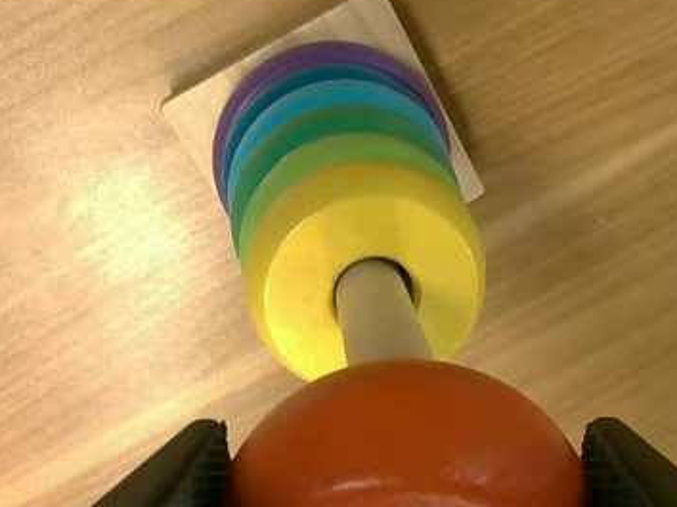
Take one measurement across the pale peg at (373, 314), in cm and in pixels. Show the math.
True size ~ 1.3 cm
Opposite edges: (340, 321), (413, 306)
Size in the image = sqrt((413 - 340)**2 + (321 - 306)**2) = 75 px
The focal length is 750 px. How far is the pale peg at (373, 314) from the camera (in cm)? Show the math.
Depth = focal length * true size / size in the image = 750 * 1.3 / 75 = 13.0 cm
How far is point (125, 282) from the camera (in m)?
0.28
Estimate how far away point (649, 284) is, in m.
0.32
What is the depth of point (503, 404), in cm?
8.6
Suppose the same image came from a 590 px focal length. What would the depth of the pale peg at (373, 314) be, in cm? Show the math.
Depth = focal length * true size / size in the image = 590 * 1.3 / 75 = 10.2 cm
